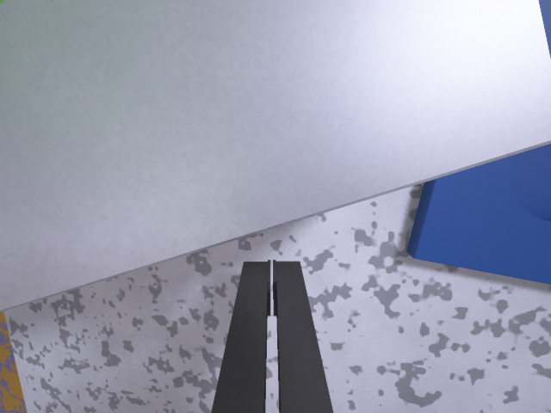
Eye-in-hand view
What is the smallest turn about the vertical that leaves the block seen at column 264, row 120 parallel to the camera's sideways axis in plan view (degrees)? Roughly 20°.
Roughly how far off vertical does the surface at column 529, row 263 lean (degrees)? Roughly 90°.
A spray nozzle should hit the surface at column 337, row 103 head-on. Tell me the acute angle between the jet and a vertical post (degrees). Roughly 0°.
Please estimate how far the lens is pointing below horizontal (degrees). Roughly 76°.
